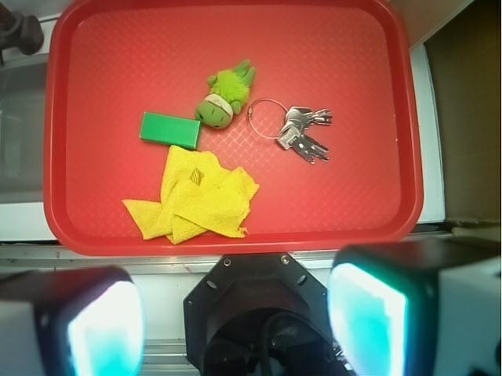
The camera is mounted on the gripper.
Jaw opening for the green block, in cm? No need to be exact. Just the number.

3

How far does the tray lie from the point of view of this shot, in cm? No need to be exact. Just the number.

29

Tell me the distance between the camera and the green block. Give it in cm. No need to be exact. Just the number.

26

